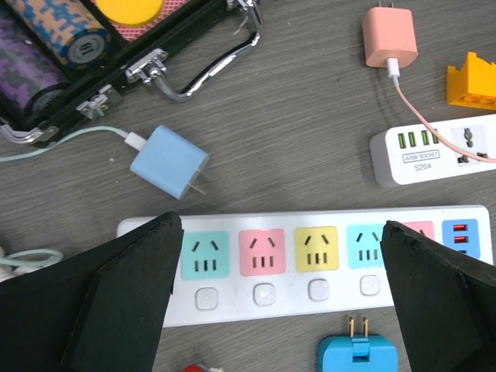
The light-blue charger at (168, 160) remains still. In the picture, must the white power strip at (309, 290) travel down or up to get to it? Up
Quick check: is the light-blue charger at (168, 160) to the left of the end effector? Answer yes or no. Yes
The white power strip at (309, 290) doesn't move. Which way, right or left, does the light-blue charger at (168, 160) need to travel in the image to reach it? Right
